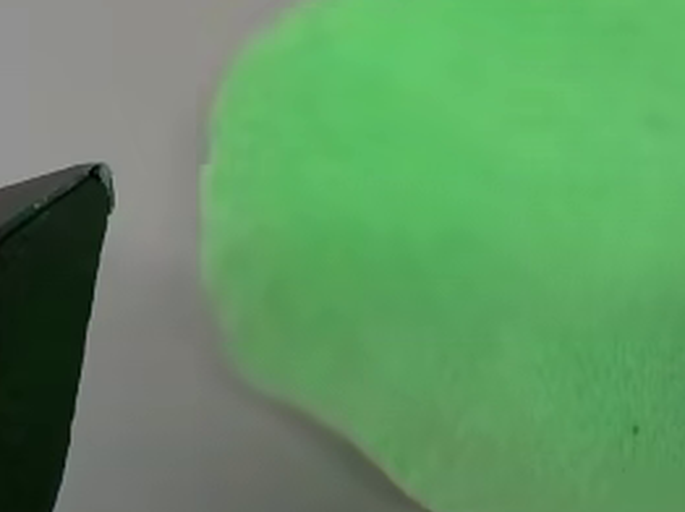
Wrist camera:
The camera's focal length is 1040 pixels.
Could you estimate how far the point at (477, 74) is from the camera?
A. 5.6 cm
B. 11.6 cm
B.
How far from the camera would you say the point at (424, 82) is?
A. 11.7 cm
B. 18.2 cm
A.
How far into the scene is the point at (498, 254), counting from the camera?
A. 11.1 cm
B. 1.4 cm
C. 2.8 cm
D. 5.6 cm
A.
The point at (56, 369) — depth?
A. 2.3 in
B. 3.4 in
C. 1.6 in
B.
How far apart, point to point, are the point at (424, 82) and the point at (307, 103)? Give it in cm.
1.7 cm
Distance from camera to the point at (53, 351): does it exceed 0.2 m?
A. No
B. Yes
A.
